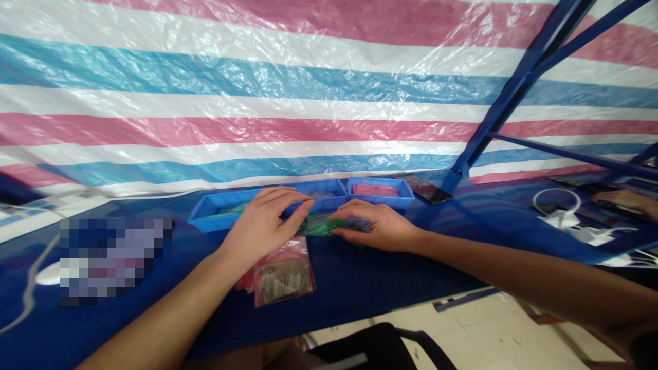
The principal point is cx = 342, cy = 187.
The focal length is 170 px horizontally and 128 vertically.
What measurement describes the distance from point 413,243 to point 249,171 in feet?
1.53

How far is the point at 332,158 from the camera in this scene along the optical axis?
515 millimetres

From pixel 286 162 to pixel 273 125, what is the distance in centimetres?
12.2

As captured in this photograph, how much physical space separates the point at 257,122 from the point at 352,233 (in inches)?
15.50

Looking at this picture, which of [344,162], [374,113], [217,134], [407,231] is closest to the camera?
[407,231]

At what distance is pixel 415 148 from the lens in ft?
1.77

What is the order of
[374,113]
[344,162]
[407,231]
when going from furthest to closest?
[344,162] > [374,113] > [407,231]

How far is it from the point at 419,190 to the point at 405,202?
34.7 cm

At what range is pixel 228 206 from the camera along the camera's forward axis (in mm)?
387

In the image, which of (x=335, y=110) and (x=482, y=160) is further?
(x=482, y=160)

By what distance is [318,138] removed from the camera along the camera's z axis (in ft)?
1.49

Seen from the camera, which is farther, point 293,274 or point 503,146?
point 503,146

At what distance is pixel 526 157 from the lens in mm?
681

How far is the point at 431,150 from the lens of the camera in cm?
54.7

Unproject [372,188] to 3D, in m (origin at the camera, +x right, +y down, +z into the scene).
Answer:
(0.076, 0.004, 0.429)

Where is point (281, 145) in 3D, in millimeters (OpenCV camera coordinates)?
(-162, -147, 442)

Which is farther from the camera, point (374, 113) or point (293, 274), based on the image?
point (374, 113)

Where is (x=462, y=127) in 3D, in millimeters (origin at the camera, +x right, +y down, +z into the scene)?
(349, -232, 489)

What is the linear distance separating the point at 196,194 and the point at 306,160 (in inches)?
12.73

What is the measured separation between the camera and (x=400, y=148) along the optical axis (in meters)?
0.53

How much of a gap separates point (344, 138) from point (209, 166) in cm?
35.8

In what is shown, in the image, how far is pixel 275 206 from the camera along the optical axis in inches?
9.21

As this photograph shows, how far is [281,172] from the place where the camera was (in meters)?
0.49
